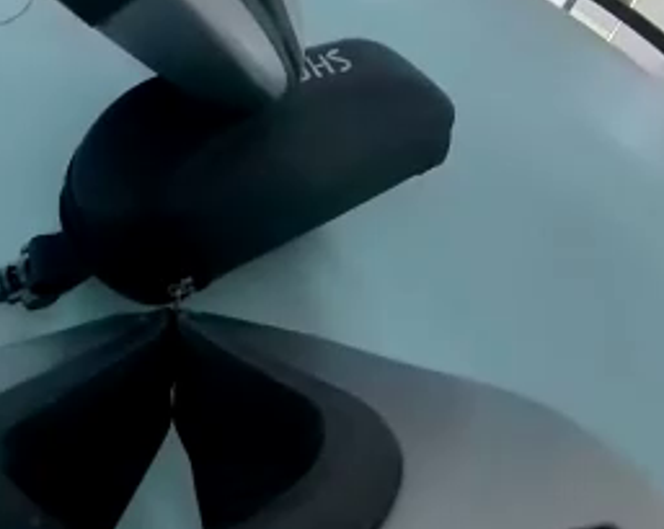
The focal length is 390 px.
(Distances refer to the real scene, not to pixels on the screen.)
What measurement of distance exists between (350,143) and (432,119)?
0.042 meters

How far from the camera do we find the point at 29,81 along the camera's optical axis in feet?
0.437

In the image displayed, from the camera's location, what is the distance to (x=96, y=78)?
0.494 feet

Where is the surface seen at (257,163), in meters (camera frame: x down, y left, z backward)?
(-0.030, 0.022, -0.116)

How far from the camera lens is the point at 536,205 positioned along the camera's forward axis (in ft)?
0.765

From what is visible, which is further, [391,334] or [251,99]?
[391,334]

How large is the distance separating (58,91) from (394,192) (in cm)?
17.1

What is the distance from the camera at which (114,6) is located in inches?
2.82

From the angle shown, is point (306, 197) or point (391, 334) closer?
point (306, 197)

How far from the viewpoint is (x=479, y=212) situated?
0.211m

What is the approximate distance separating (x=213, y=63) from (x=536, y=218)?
20.2cm

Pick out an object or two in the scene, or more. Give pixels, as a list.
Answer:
- glasses case (246,158)

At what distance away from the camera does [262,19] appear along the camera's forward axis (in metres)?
0.094

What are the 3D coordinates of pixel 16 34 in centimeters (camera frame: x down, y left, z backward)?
(-11.8, 16.8, -13.8)

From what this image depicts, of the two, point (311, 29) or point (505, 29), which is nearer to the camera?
point (311, 29)

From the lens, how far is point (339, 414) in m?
0.056

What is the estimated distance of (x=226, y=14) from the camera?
8.4 centimetres

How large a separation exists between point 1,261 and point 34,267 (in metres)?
0.022
